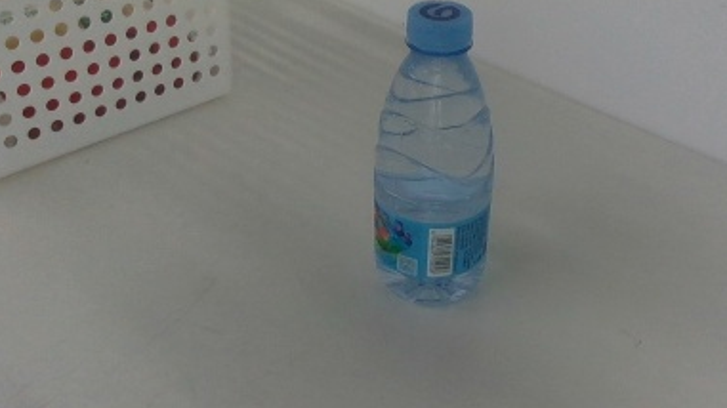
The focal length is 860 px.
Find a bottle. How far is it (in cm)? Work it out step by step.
Pixel: (436, 130)
Edge pixels: (376, 152), (491, 152)
Apparent size = 491 - 376 = 115 px
Physical size ≈ 5.9 cm
Distance = focal length × physical size / apparent size = 860 × 5.9 / 115 = 44.1 cm
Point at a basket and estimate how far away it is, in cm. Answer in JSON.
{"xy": [33, 35], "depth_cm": 52.0}
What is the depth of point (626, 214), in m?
0.570
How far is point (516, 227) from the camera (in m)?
0.554
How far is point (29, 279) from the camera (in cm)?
49.1
